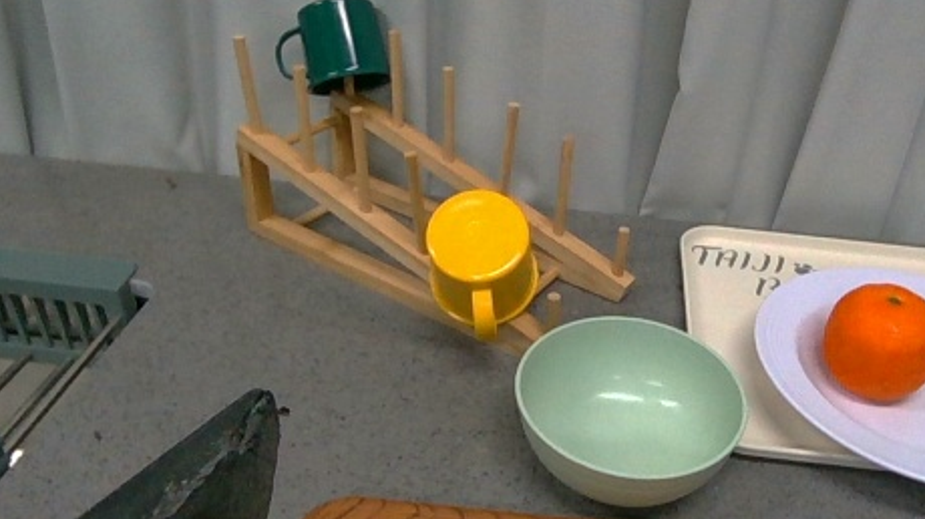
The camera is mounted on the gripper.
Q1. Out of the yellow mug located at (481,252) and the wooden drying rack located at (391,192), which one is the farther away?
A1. Farther: the wooden drying rack

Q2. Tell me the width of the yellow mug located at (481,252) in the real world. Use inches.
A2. Close to 2.7 inches.

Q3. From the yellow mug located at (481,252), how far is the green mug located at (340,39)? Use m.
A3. Roughly 0.280 meters in a straight line.

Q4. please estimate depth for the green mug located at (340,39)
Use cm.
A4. 67.8 centimeters from the camera.

